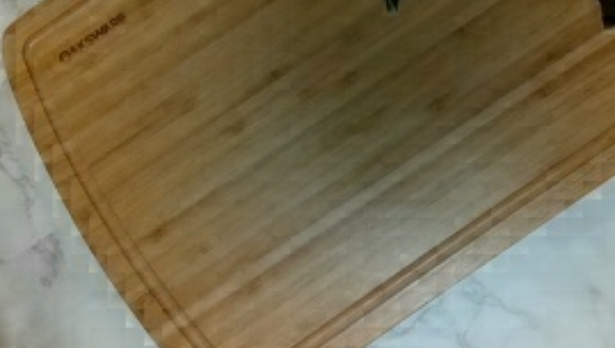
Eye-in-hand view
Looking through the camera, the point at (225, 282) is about 43.8 cm away.
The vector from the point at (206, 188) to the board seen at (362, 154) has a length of 9.8 cm.
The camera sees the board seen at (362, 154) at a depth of 43.2 cm.
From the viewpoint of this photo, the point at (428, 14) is 43.0 cm away.
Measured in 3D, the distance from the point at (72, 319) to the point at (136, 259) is 6.1 cm.
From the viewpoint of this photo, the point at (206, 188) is 44.3 cm away.
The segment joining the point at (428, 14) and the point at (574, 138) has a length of 11.7 cm.
